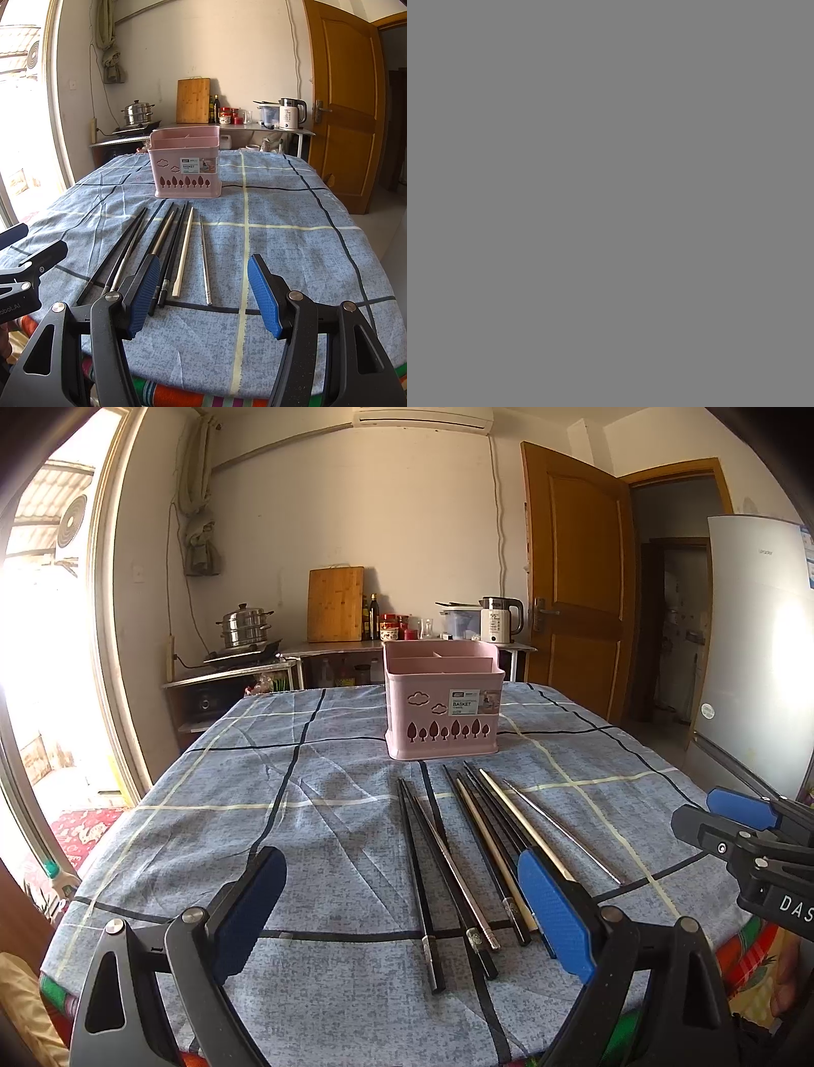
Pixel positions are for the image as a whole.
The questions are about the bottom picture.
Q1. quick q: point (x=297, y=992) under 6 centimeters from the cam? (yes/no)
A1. No.

